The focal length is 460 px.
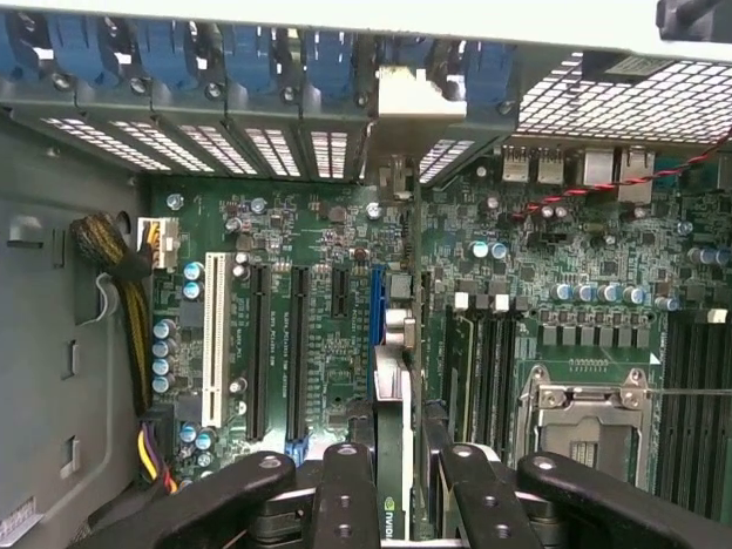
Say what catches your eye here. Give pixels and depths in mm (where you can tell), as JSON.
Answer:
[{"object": "green motherboard", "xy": [322, 229], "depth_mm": 236}, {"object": "CPU socket", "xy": [581, 417], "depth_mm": 242}, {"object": "gpu", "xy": [394, 381]}]

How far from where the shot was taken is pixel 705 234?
0.25 meters

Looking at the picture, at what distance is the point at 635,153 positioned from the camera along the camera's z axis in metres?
0.21

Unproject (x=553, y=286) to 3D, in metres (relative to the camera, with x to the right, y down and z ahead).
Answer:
(0.099, 0.007, 0.243)

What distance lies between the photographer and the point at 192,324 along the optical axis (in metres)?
0.23

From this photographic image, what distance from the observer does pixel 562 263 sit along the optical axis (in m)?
0.24

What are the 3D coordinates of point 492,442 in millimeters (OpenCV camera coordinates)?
(67, 90, 243)

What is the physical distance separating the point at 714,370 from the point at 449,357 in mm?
150

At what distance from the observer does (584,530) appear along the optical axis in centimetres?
9.0

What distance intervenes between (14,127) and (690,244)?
0.31 m

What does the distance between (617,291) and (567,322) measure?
32 millimetres

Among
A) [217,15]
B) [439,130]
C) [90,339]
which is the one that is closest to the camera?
[217,15]

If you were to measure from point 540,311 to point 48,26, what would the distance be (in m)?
0.23

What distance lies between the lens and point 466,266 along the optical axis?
0.792 feet

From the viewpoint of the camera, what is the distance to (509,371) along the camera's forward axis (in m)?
0.24

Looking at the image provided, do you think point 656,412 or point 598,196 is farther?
point 656,412

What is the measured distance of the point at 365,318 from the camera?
0.783 ft

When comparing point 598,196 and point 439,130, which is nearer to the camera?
point 439,130
